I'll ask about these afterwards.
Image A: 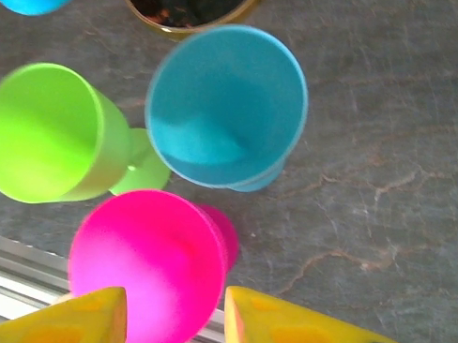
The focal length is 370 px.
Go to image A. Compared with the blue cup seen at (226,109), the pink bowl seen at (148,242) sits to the left in the photo.
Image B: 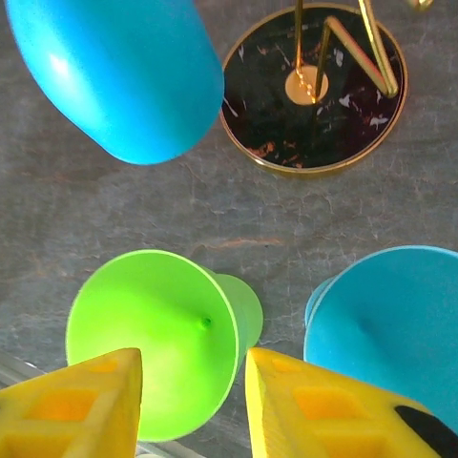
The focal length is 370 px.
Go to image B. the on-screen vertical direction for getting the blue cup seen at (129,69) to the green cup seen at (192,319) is down
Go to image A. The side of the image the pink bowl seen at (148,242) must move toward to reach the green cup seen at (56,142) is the left.
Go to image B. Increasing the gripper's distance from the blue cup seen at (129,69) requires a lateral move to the right.
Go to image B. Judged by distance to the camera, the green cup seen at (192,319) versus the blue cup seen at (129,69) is farther.
